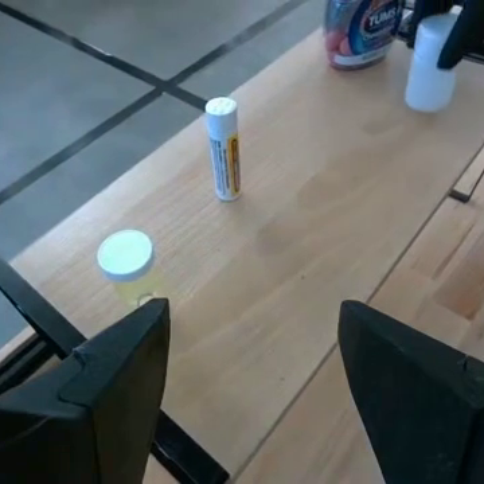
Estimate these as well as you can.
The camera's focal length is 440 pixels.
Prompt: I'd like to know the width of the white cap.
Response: The white cap is approximately 0.028 meters in width.

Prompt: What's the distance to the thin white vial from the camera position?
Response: The scene depth at the thin white vial is 0.265 meters.

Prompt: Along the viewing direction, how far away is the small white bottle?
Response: The scene depth at the small white bottle is 0.321 meters.

